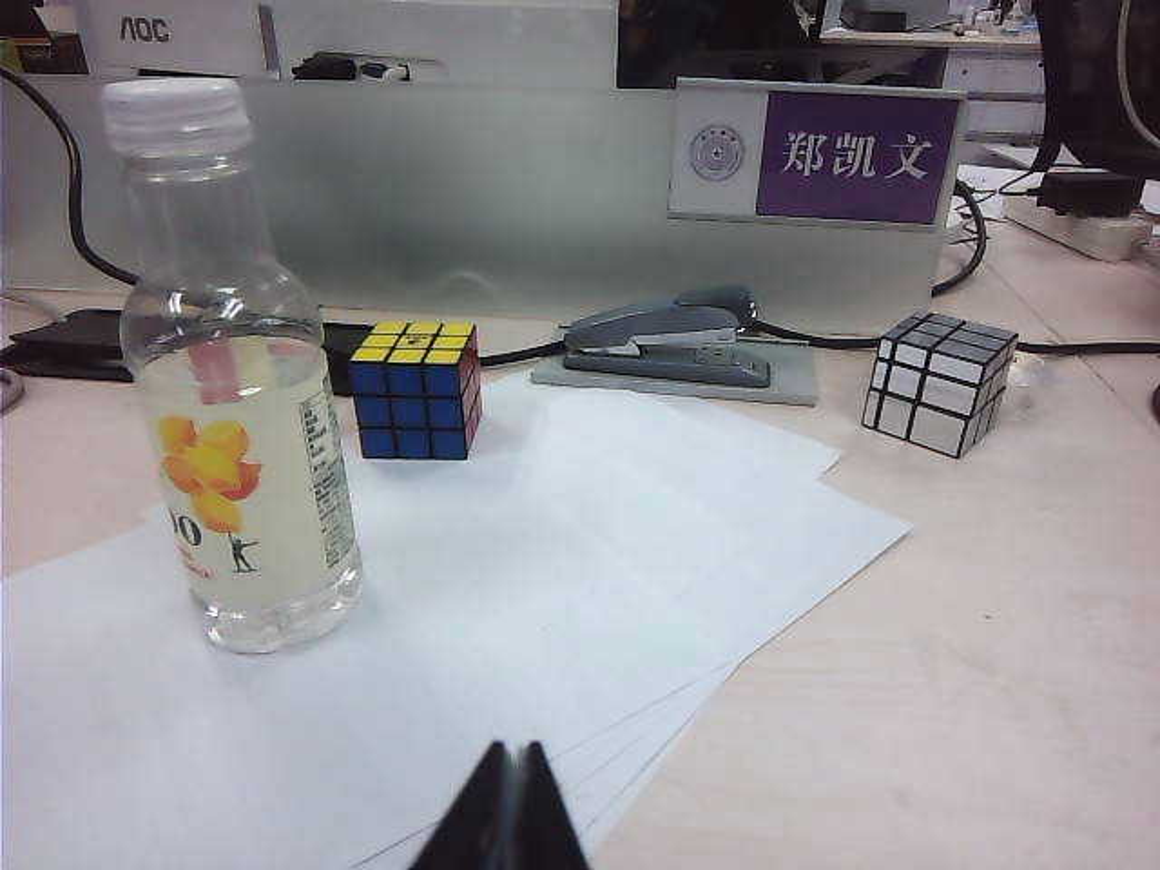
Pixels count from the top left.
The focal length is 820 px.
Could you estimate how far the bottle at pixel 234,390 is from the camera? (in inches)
10.5 inches

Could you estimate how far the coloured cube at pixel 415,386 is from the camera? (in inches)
16.7 inches

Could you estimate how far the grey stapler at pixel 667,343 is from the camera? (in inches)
20.7 inches

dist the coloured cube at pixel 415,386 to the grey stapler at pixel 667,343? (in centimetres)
17.6 centimetres

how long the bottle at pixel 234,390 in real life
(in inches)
7.9 inches

